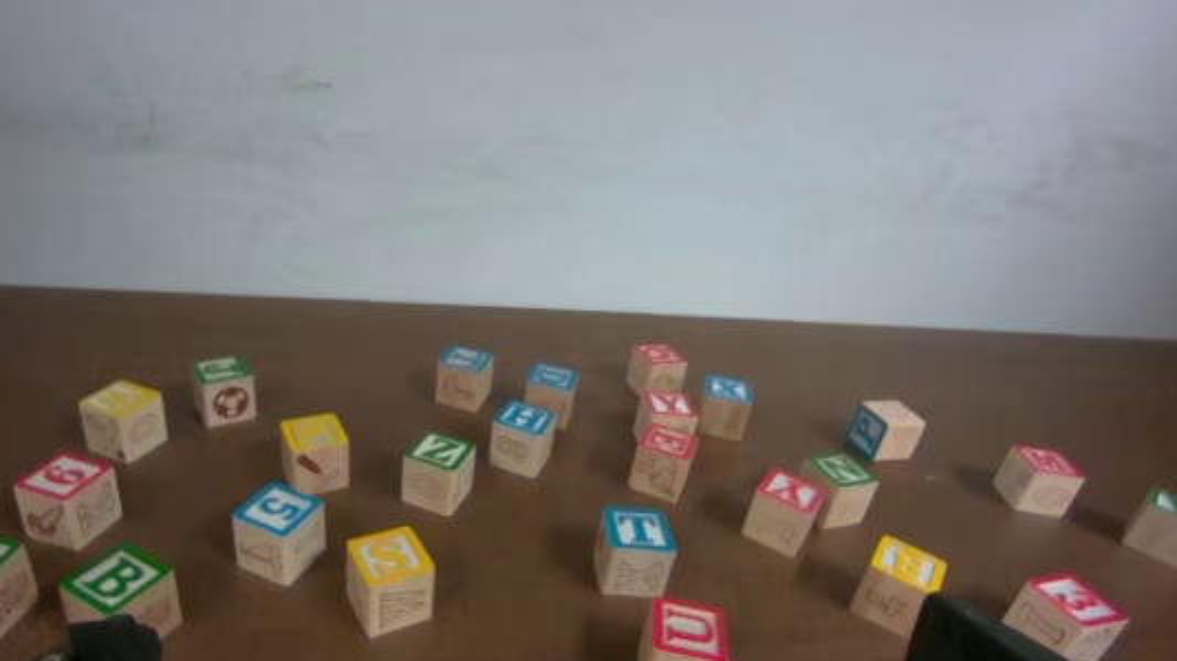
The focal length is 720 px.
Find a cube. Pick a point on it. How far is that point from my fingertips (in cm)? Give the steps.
Where the fingertips would meet: at (505, 651), depth ~ 9.5 cm
Cube: at (278, 521), depth ~ 32.1 cm
Ahead = object depth - fingertip depth = 32.1 - 9.5 = 22.6 cm
Right of the fingertips ~ -10.4 cm
Down from the fingertips ~ 2.2 cm
Total distance = sqrt(ahead**2 + right**2 + down**2) = sqrt(22.6**2 + (-10.4)**2 + 2.2**2) = 25.0 cm
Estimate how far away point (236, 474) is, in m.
0.394
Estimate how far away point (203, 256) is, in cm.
57.8
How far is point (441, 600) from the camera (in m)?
0.332
